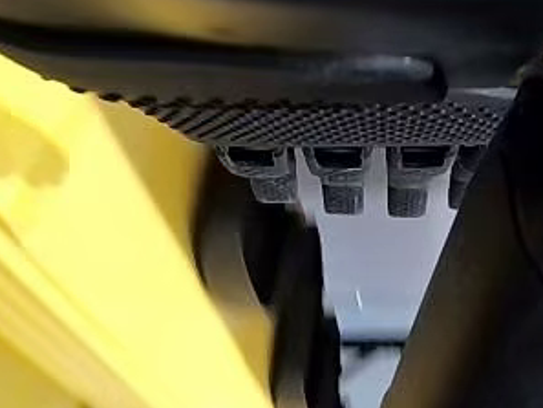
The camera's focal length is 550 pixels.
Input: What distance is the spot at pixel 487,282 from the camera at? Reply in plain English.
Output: Looks like 2.9 inches.
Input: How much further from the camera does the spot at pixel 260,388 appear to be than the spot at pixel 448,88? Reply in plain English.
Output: Looks like 22.7 inches.
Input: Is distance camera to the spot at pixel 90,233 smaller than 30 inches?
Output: yes
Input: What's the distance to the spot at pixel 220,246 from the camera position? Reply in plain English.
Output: Somewhere near 18.5 inches.
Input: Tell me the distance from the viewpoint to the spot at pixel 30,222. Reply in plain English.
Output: 11.5 inches or so.
